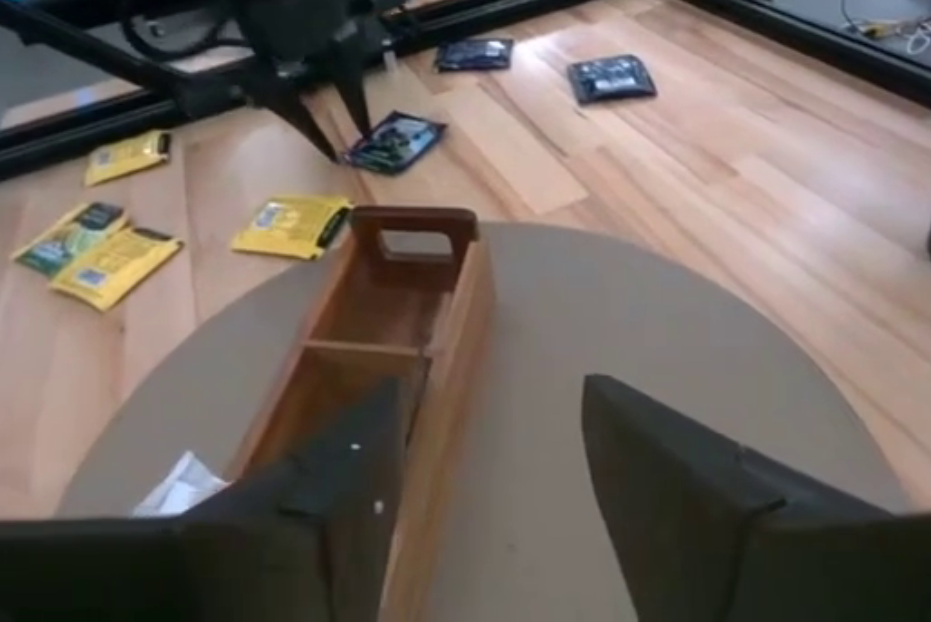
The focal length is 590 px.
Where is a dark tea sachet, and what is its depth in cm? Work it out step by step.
Location: (607, 78)
Edge pixels: (570, 83), (648, 74)
Apparent size = sqrt((648 - 570)^2 + (83 - 74)^2) = 79 px
Actual size: about 6.5 cm
Depth = focal length * actual size / apparent size = 590 * 6.5 / 79 = 48.5 cm
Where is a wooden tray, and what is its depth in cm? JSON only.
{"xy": [399, 320], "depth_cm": 33.1}
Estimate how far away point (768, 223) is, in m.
0.358
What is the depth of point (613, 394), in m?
0.095
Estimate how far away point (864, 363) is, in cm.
28.0
